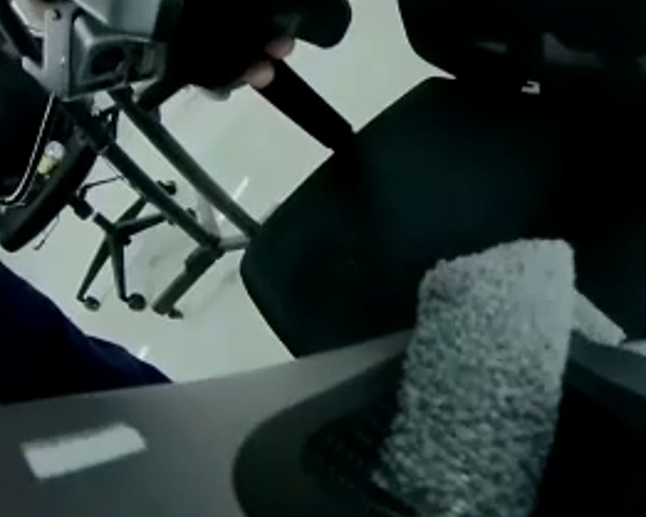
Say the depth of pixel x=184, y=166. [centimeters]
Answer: Approximately 98.3 cm.
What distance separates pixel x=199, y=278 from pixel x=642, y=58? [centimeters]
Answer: Approximately 132.7 cm.
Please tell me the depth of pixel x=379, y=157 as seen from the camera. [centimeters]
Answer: Approximately 52.4 cm.
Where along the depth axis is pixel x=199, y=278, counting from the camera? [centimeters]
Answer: Approximately 133.1 cm.
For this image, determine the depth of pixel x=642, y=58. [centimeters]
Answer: Approximately 23.8 cm.
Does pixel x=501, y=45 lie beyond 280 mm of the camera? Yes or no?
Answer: Yes.
